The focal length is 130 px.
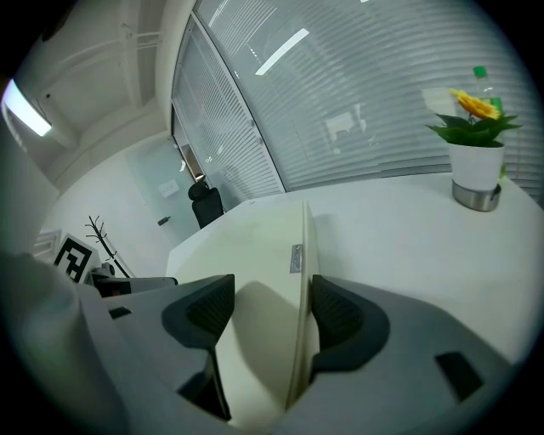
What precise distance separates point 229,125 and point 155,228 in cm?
187.8

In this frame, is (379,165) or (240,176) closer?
(379,165)

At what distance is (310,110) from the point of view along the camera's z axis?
1.155 ft

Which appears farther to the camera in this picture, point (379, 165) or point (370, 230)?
point (379, 165)

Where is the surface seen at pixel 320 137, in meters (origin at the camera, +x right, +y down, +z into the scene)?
(0.166, -0.266, 0.388)

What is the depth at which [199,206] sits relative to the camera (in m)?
1.128

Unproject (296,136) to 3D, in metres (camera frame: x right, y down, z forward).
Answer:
(0.091, -0.303, 0.448)

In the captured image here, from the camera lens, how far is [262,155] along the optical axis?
618mm

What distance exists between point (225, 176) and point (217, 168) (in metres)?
0.137

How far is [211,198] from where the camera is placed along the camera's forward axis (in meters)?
1.019

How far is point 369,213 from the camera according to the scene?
0.752ft

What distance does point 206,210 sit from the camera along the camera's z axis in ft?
3.544

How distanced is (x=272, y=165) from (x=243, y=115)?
0.302 metres

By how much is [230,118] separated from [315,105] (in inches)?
20.11

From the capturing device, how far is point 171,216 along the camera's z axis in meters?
1.663

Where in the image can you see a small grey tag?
[297, 257]

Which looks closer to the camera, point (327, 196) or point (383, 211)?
point (383, 211)

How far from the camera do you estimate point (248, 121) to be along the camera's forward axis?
0.523 m
